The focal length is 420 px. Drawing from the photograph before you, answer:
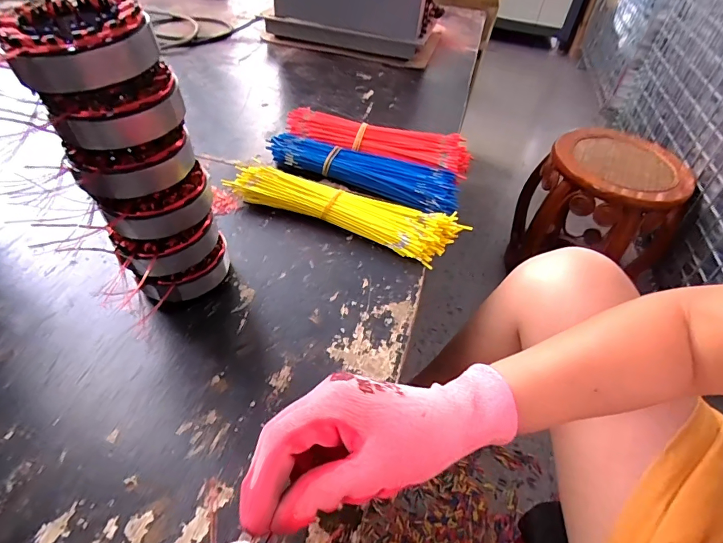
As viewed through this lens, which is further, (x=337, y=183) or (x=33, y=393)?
(x=337, y=183)

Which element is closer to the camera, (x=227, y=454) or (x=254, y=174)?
(x=227, y=454)

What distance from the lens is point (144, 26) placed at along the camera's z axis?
278mm

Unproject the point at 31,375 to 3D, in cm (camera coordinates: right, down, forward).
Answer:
(-27.2, 8.6, 34.8)

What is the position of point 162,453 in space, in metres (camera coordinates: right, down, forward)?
(-0.145, 0.132, 0.308)

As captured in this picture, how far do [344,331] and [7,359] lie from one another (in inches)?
11.21

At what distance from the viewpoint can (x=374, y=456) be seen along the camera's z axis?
0.740 ft

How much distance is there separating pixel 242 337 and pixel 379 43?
69.4 cm

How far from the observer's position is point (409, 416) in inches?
9.17

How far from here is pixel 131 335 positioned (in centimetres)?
38.0

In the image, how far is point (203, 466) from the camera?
0.302 meters

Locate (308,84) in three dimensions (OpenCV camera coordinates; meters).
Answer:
(-0.094, -0.334, 0.752)

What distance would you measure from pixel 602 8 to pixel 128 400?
99.70 inches

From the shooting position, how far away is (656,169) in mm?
986

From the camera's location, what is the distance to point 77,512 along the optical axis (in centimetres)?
27.9

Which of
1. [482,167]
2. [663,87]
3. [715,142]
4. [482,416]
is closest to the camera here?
[482,416]

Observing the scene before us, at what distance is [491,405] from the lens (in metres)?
0.253

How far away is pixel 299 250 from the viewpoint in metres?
0.463

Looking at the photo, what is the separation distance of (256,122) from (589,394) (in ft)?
1.926

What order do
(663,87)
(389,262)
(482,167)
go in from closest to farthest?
(389,262), (663,87), (482,167)

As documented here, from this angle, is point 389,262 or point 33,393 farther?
point 389,262

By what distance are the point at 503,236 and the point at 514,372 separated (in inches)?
44.84

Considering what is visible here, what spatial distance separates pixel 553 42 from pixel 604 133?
1.614 meters
